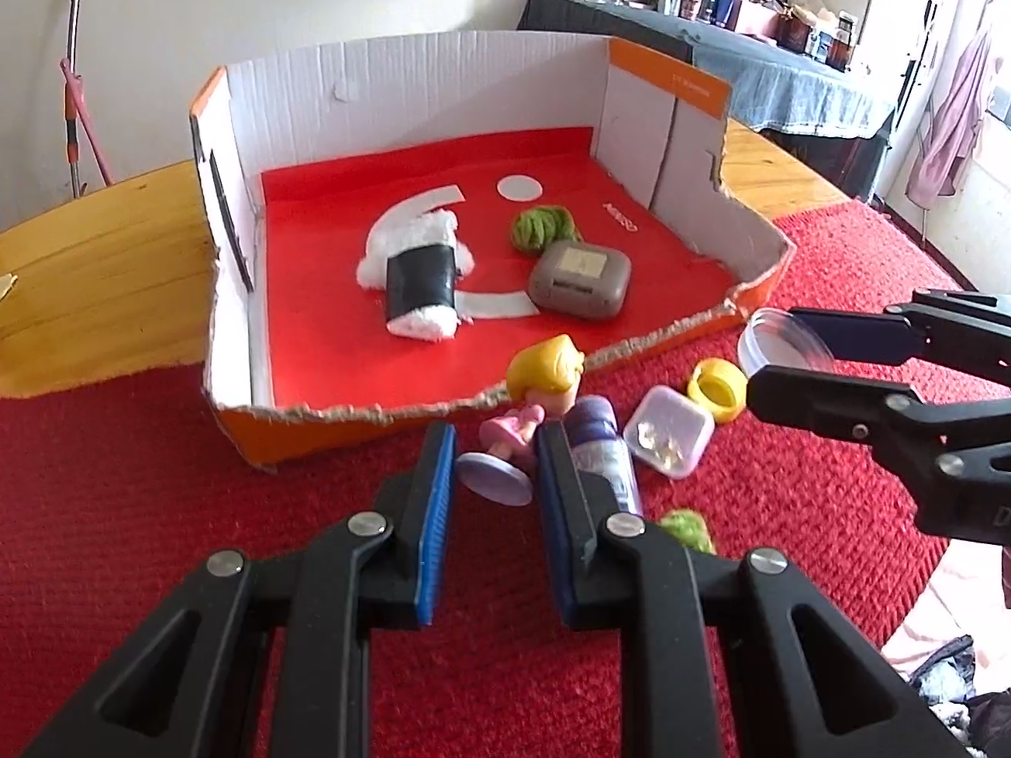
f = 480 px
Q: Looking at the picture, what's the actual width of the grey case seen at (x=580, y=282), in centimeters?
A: 4.8cm
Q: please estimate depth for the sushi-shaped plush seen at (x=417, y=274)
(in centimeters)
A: 21.6cm
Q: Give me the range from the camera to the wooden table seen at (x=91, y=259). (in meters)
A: 0.263m
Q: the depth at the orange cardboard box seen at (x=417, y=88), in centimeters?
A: 29.2cm
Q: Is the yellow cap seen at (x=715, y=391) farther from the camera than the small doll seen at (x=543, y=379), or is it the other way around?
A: The yellow cap
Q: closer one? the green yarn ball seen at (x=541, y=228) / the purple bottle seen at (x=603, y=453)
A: The purple bottle
